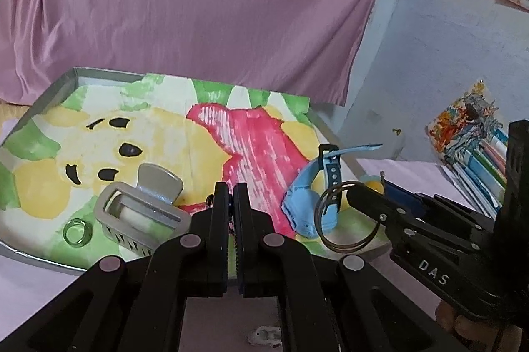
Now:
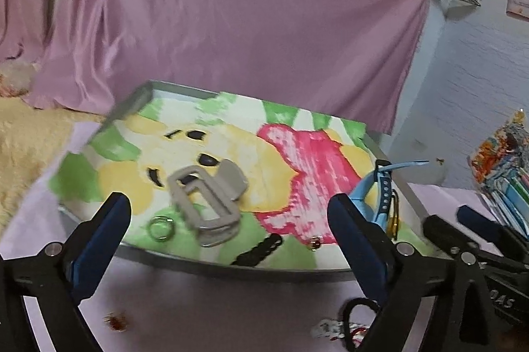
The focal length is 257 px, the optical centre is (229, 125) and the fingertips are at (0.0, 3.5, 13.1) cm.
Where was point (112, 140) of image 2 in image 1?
[30, 138]
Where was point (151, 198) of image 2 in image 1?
[68, 198]
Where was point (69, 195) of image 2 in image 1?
out of view
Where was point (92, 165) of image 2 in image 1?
[7, 168]
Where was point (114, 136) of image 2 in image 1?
[32, 133]
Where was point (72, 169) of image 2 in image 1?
out of view
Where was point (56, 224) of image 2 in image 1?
out of view
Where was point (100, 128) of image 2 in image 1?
[16, 126]
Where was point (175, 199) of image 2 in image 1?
[92, 199]
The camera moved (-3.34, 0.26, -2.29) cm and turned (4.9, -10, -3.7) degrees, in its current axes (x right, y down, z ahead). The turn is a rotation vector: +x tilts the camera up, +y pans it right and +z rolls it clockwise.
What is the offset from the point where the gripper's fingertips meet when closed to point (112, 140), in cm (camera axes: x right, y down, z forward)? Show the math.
Match in image 1: (30, 138)
Lens distortion: too large to triangulate
Depth ≈ 23.0 cm
Right of the camera ≈ -11.3 cm
Down from the camera ≈ 1.5 cm
From the fingertips = (right, down, depth) − fingertips = (-11.3, 1.5, 23.0) − (0.0, 3.5, 13.1) = (-11.3, -2.0, 9.9) cm
Is that point where the fingertips would close? no
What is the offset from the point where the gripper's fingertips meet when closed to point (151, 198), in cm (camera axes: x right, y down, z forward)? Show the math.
Match in image 1: (68, 198)
Lens distortion: too large to triangulate
Depth ≈ 20.3 cm
Right of the camera ≈ -6.6 cm
Down from the camera ≈ 6.2 cm
From the fingertips = (right, down, depth) − fingertips = (-6.6, 6.2, 20.3) − (0.0, 3.5, 13.1) = (-6.6, 2.7, 7.2) cm
Is that point where the fingertips would close? no
